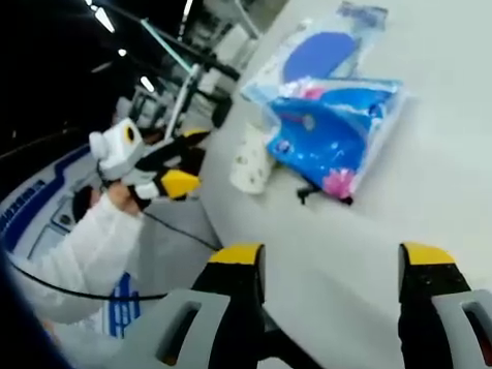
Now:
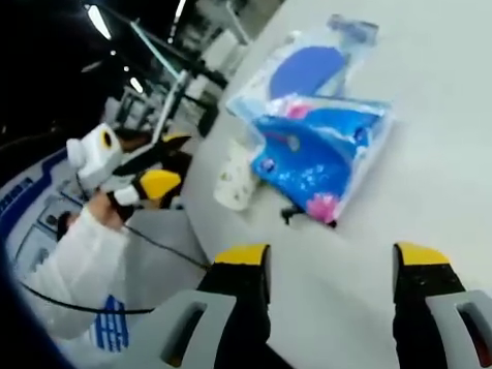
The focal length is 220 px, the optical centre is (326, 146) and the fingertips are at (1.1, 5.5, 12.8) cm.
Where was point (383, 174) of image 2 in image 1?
[397, 150]
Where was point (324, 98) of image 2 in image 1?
[337, 80]
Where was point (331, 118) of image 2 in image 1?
[345, 97]
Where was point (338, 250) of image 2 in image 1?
[353, 227]
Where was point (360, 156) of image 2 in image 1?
[375, 128]
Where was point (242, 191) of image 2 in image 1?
[257, 175]
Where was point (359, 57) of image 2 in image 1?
[369, 41]
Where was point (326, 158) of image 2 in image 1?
[340, 135]
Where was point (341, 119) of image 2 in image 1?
[355, 97]
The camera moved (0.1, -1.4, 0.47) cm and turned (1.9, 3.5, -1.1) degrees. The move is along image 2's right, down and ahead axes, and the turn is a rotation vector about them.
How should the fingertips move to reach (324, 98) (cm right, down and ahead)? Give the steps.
Same point in image 1: (337, 80)
Lens distortion: too large to triangulate
Depth ≈ 21.4 cm
Right of the camera ≈ -0.3 cm
Down from the camera ≈ -4.8 cm
From the fingertips = (right, down, depth) − fingertips = (-0.3, -4.8, 21.4) − (1.1, 5.5, 12.8) = (-1.4, -10.3, 8.6) cm
Between the fingers? no
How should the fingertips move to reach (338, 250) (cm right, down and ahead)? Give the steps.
Same point in image 1: (353, 227)
Lens distortion: too large to triangulate
Depth ≈ 17.4 cm
Right of the camera ≈ 1.0 cm
Down from the camera ≈ 8.9 cm
From the fingertips = (right, down, depth) − fingertips = (1.0, 8.9, 17.4) − (1.1, 5.5, 12.8) = (-0.1, 3.4, 4.6) cm
Between the fingers? no
